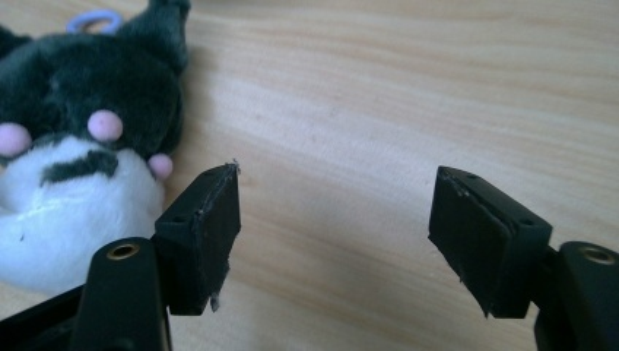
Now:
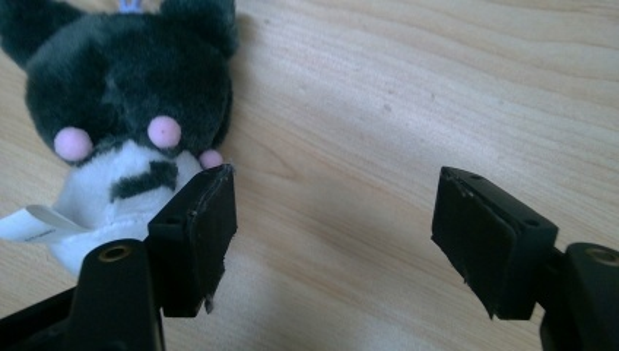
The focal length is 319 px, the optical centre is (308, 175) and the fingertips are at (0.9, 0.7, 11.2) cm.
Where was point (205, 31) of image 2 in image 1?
[154, 50]
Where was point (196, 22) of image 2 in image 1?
[146, 43]
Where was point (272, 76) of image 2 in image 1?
[224, 94]
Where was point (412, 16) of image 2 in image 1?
[349, 35]
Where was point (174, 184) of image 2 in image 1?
[112, 172]
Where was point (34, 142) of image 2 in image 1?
out of view
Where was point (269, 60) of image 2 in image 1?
[221, 81]
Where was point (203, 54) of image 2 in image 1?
[149, 64]
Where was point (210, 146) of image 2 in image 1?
[160, 150]
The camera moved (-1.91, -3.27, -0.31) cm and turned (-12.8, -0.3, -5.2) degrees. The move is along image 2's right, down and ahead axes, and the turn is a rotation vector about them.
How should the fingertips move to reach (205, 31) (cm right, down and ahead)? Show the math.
Same point in image 1: (154, 50)
Lens distortion: small
With the camera's turn undone = (154, 50) rotated by (12.8, 0.3, 5.2) degrees = (153, -57)
Shift in y = -57 - 31 = -88 px
Pixels from centre = -57 - 175 = -232 px
Depth = (focal length × move down - pixels from centre × move ahead) / shift = (319 × (-3.27) - (-232) × (-0.31)) / (-88) = (-1043.13 - 71.92) / (-88) = -1115.05 / (-88) = 12.7 cm
Right of the camera = (x - centre x) × depth / focal length = (205 - 308) × 12.7 / 319 = -4.1 cm
Down from the camera = (y - centre y) × depth / focal length = (31 - 175) × 12.7 / 319 = -5.7 cm
Offset = (right, down, depth) - fingertips = (-4.1, -5.7, 12.7) - (0.9, 0.7, 11.2) = (-5.0, -6.4, 1.5) cm
Between the fingers? no
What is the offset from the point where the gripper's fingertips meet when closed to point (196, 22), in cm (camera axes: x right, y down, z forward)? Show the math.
Same point in image 1: (146, 43)
Lens distortion: small
With the camera's turn undone = (146, 43) rotated by (12.8, 0.3, 5.2) degrees = (144, -67)
Shift in y = -67 - 22 = -89 px
Pixels from centre = -67 - 175 = -242 px
Depth = (focal length × move down - pixels from centre × move ahead) / shift = (319 × (-3.27) - (-242) × (-0.31)) / (-89) = (-1043.13 - 75.02) / (-89) = -1118.15 / (-89) = 12.6 cm
Right of the camera = (x - centre x) × depth / focal length = (196 - 308) × 12.6 / 319 = -4.4 cm
Down from the camera = (y - centre y) × depth / focal length = (22 - 175) × 12.6 / 319 = -6.0 cm
Offset = (right, down, depth) - fingertips = (-4.4, -6.0, 12.6) - (0.9, 0.7, 11.2) = (-5.3, -6.7, 1.4) cm
Between the fingers? no
